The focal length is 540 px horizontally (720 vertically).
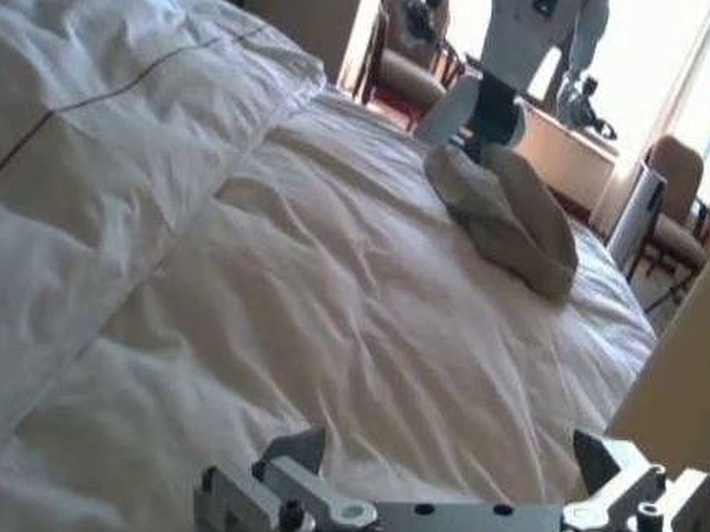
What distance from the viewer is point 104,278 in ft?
1.996

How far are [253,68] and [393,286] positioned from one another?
57.6 centimetres

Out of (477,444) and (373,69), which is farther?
(373,69)

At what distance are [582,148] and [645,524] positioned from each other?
185.15 inches

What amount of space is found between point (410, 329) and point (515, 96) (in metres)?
1.270

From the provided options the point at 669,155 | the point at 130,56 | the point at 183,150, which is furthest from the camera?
the point at 669,155

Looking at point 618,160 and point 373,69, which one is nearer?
point 373,69

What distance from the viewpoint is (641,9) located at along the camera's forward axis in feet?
13.471

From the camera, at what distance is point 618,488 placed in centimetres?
13.5

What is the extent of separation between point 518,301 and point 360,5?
101.49 inches

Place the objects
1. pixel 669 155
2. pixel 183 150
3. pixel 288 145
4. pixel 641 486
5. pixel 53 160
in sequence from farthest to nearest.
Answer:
pixel 669 155
pixel 288 145
pixel 183 150
pixel 53 160
pixel 641 486

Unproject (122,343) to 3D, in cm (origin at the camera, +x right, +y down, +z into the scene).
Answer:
(-24.1, 6.1, 59.9)

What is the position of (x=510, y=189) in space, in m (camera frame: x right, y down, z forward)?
(0.412, -0.152, 1.362)

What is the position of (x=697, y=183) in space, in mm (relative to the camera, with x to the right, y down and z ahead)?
(2810, -515, 4025)

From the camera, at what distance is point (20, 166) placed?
0.632 meters

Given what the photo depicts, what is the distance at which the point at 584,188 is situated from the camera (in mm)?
4443

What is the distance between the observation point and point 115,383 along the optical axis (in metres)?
0.546

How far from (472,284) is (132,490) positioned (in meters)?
0.714

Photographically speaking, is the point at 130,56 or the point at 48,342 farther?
the point at 130,56

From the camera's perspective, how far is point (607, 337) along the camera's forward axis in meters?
1.136

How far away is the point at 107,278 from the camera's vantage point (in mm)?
611

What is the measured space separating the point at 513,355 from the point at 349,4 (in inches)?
101.91

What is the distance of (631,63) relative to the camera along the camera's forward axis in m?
4.235
